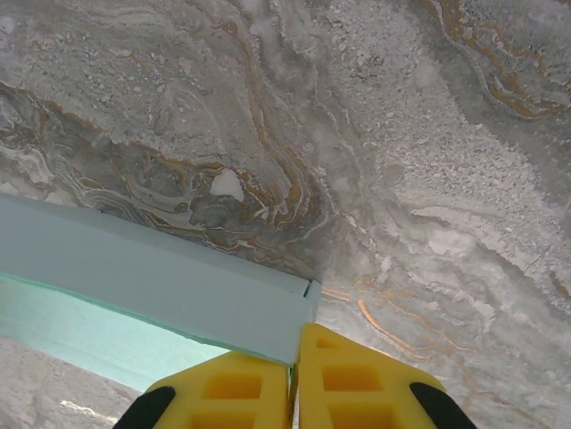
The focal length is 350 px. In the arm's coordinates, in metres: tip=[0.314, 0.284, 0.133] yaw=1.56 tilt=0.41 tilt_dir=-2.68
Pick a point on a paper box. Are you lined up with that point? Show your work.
Paper box: at (161, 277)
Where the gripper would land: (327, 259)
Error right in the picture ≈ -0.031 m
Error up in the picture ≈ 0.021 m (measured parallel to the ground, though from here the point appears below the landing spot)
Picture right, in the arm's axes = (cos(yaw), sin(yaw)) = (cos(1.56), sin(1.56)) = (0.011, 1.000)
Picture up, in the arm's axes = (-sin(yaw), cos(yaw)) = (-1.000, 0.011)
Move = error right × picture right + error up × picture up = -0.031 × (0.011, 1.000) + 0.021 × (-1.000, 0.011) = (-0.021, -0.031) m
Goal = tip + move = (0.314, 0.284) + (-0.021, -0.031) = (0.293, 0.253) m
Distance to move = √((-0.021)² + (-0.031)²) = 0.037 m
Lined up (within 0.02 m)? 0.037 ≥ 0.02, so no
